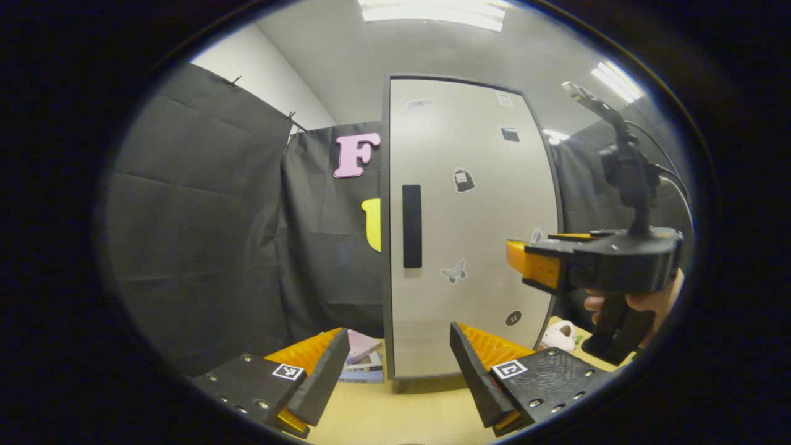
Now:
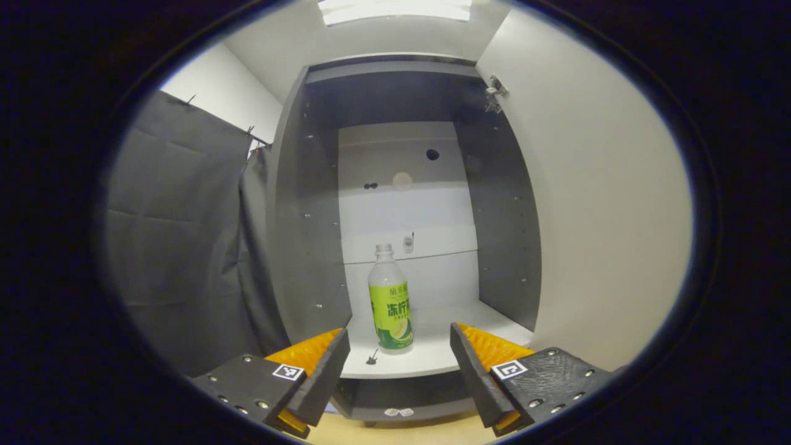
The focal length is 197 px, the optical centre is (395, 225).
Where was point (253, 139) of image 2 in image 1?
[293, 125]
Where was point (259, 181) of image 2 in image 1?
[301, 163]
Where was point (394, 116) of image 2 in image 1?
hidden
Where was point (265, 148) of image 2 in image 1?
[305, 134]
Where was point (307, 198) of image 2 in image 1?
hidden
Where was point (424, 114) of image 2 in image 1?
hidden
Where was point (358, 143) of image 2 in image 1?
hidden
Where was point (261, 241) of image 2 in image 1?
[302, 218]
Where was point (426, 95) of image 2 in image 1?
hidden
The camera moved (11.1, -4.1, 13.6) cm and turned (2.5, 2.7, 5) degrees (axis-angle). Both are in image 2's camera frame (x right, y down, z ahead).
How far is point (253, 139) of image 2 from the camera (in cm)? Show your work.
In image 1: (293, 125)
Lens distortion: too large to triangulate
Depth by eye ≈ 95.4 cm
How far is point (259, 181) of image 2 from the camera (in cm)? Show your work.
In image 1: (301, 163)
Lens distortion: too large to triangulate
Depth by eye ≈ 85.0 cm
